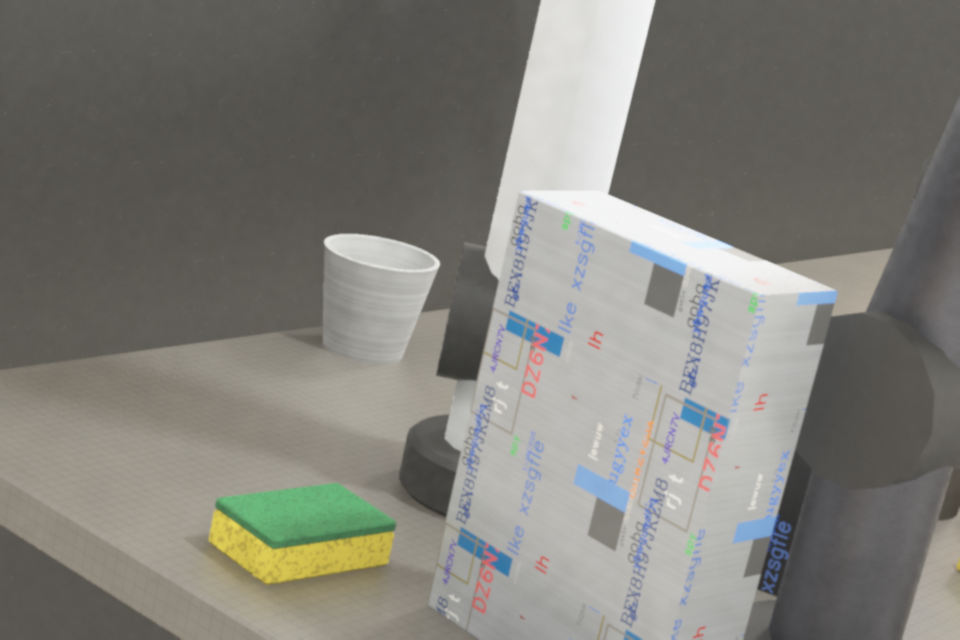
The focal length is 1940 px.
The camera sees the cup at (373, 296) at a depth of 1.379 m.
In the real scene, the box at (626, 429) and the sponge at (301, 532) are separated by 0.199 m, point to point.
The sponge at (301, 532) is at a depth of 1.018 m.
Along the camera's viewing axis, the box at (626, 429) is 0.922 m out.
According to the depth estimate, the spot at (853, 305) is 1.895 m from the camera.
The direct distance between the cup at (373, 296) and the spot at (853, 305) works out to 0.679 m.
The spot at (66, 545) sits 1.046 m from the camera.
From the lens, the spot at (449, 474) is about 1.142 m away.
